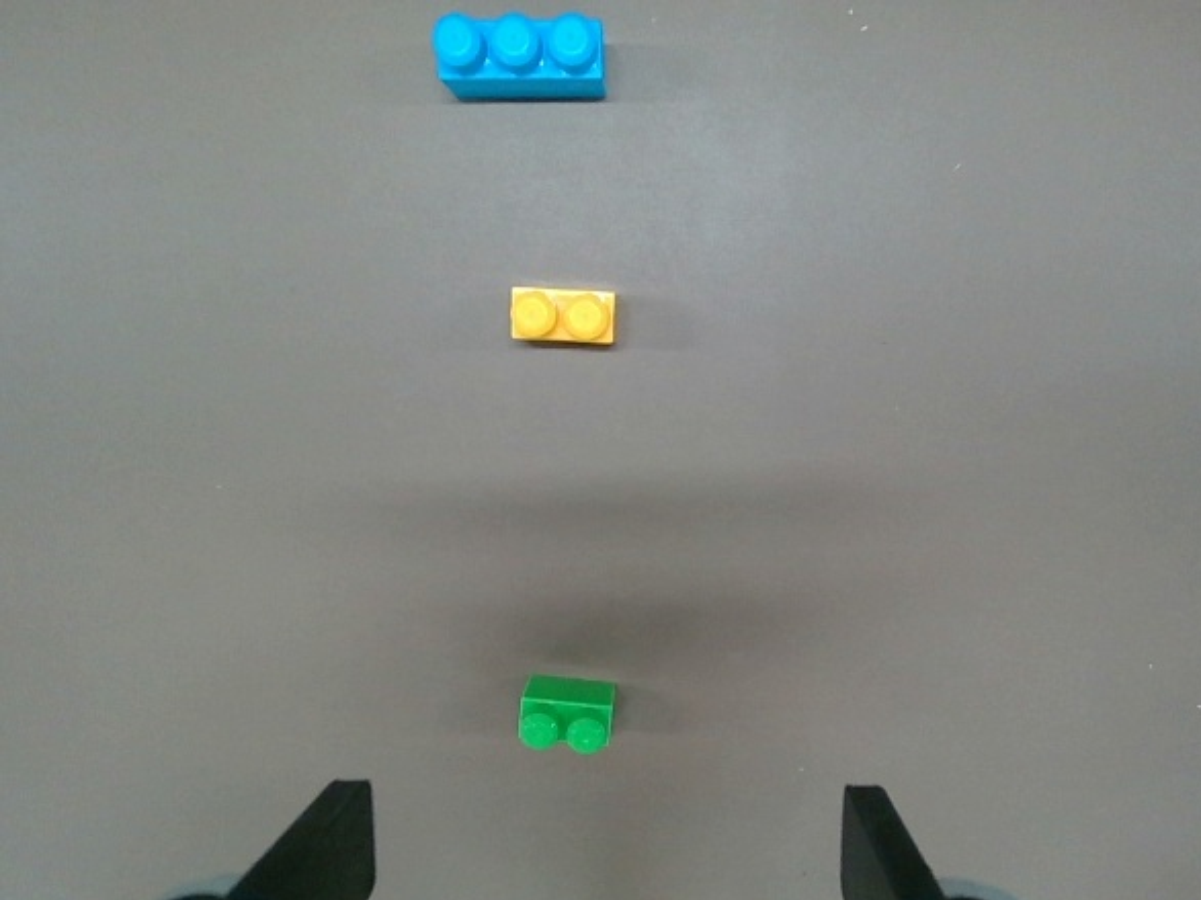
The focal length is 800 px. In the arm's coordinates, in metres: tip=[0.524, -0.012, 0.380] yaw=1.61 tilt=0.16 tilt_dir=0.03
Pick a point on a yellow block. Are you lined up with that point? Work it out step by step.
Yellow block: pixel (544, 312)
Where the gripper would land: (646, 450)
Offset right in the picture ≈ -0.058 m
Offset up in the picture ≈ 0.093 m
Picture right, in the arm's axes = (cos(yaw), sin(yaw)) = (cos(1.61), sin(1.61)) = (-0.039, 0.999)
Picture up, in the arm's axes = (-sin(yaw), cos(yaw)) = (-0.999, -0.039)
Move = offset right × picture right + offset up × picture up = -0.058 × (-0.039, 0.999) + 0.093 × (-0.999, -0.039) = (-0.091, -0.062) m
New position = tip + move = (0.524, -0.012) + (-0.091, -0.062) = (0.433, -0.074) m
Distance to move = √((-0.091)² + (-0.062)²) = 0.110 m
Lined up (within 0.02 m)? 0.110 ≥ 0.02, so no
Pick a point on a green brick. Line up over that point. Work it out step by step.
Green brick: pixel (562, 708)
Where the gripper would land: (646, 450)
Offset right in the picture ≈ -0.062 m
Offset up in the picture ≈ -0.168 m
Picture right, in the arm's axes = (cos(yaw), sin(yaw)) = (cos(1.61), sin(1.61)) = (-0.039, 0.999)
Picture up, in the arm's axes = (-sin(yaw), cos(yaw)) = (-0.999, -0.039)
Move = offset right × picture right + offset up × picture up = -0.062 × (-0.039, 0.999) + (-0.168) × (-0.999, -0.039) = (0.170, -0.055) m
New position = tip + move = (0.524, -0.012) + (0.170, -0.055) = (0.694, -0.067) m
Distance to move = √(0.170² + (-0.055)²) = 0.179 m
Lined up before the move (within 0.02 m)? 0.179 ≥ 0.02, so no
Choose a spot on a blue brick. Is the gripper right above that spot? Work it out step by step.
Blue brick: pixel (513, 56)
Where the gripper would land: (646, 450)
Offset right in the picture ≈ -0.068 m
Offset up in the picture ≈ 0.234 m
Picture right, in the arm's axes = (cos(yaw), sin(yaw)) = (cos(1.61), sin(1.61)) = (-0.039, 0.999)
Picture up, in the arm's axes = (-sin(yaw), cos(yaw)) = (-0.999, -0.039)
Move = offset right × picture right + offset up × picture up = -0.068 × (-0.039, 0.999) + 0.234 × (-0.999, -0.039) = (-0.231, -0.077) m
New position = tip + move = (0.524, -0.012) + (-0.231, -0.077) = (0.293, -0.089) m
Distance to move = √((-0.231)² + (-0.077)²) = 0.243 m
Lined up (within 0.02 m)? 0.243 ≥ 0.02, so no
